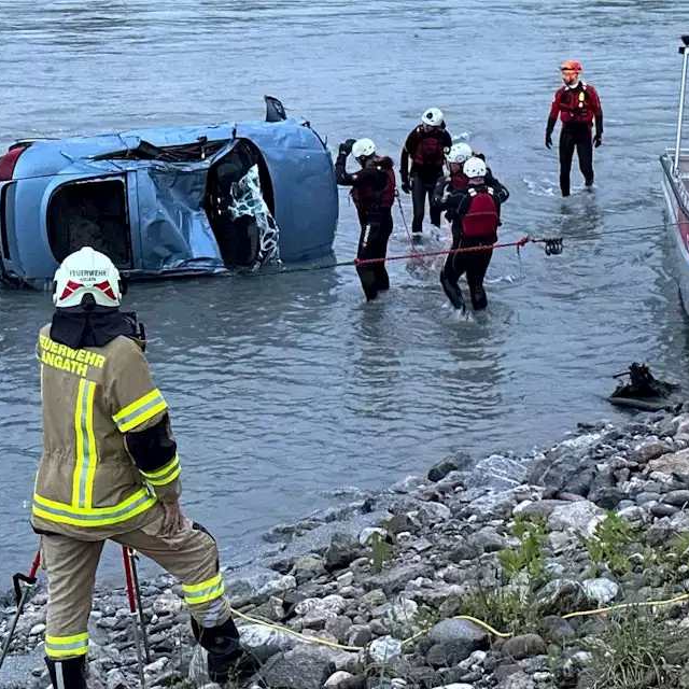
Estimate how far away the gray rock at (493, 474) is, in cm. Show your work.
Edge pixels: (470, 470), (528, 475)
Actual size: about 34.6 cm
Apparent size = sqrt((528 - 470)^2 + (475 - 470)^2) = 58 px
Focal length: about 1440 px
Depth = focal length * actual size / apparent size = 1440 * 34.6 / 58 = 859.0 cm
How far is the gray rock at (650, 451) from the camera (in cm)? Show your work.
Edge pixels: (630, 459), (667, 442)
Actual size: about 22.9 cm
Apparent size = sqrt((667 - 630)^2 + (459 - 442)^2) = 41 px
Depth = focal length * actual size / apparent size = 1440 * 22.9 / 41 = 804.3 cm
